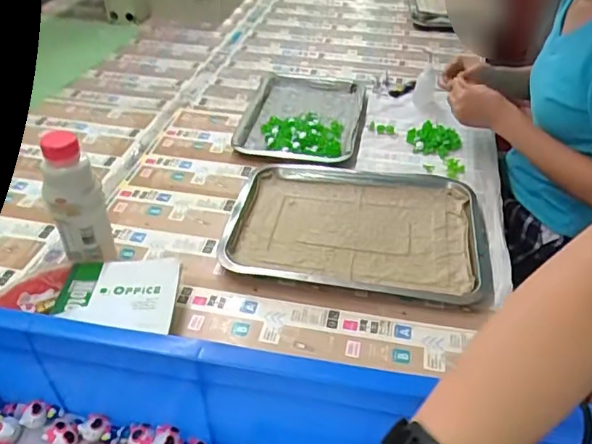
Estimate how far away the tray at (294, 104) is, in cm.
104.1
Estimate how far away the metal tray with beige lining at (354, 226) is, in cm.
78.1
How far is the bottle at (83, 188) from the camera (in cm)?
64.2
